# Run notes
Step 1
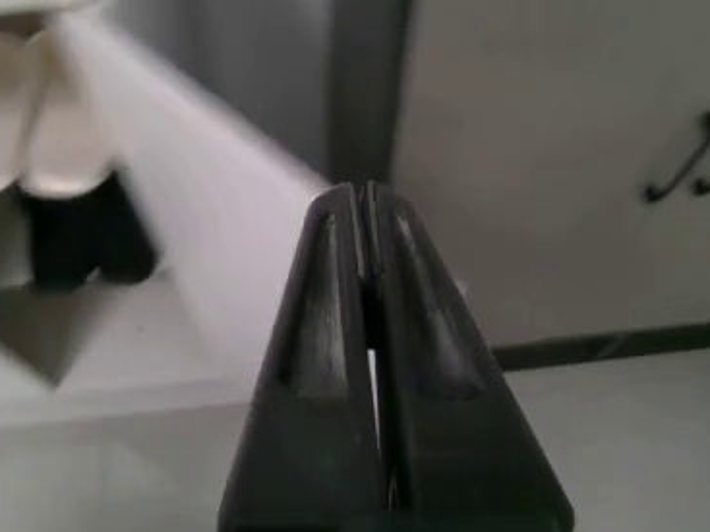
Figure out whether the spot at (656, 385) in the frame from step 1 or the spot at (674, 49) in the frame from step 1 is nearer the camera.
The spot at (674, 49) in the frame from step 1, it seems.
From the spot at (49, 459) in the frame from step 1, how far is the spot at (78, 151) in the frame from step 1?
approx 0.706 meters
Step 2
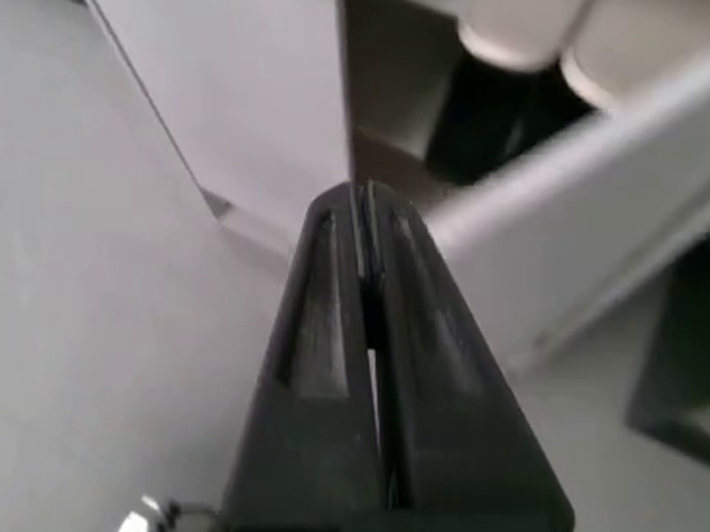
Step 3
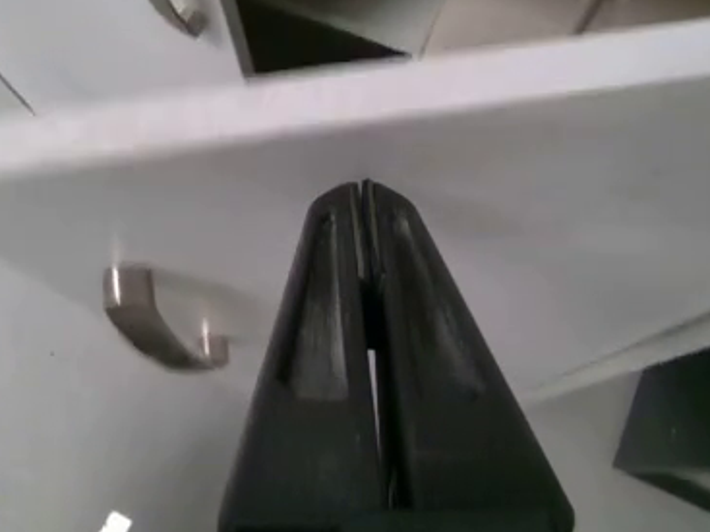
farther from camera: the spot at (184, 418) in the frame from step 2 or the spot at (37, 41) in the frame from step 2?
the spot at (37, 41) in the frame from step 2
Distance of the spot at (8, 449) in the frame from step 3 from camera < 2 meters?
yes
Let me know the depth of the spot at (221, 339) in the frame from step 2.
The depth is 1.080 meters.
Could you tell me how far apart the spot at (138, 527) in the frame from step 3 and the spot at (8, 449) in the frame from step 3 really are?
Around 0.241 meters.
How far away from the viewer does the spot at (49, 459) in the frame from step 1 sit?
Depth: 1.059 meters.
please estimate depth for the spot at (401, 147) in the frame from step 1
Estimated at 0.482 meters.
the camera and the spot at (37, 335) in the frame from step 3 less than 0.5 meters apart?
no
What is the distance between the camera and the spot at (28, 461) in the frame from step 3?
Roughly 0.945 meters from the viewpoint.
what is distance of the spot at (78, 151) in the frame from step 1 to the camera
The depth is 0.573 meters.
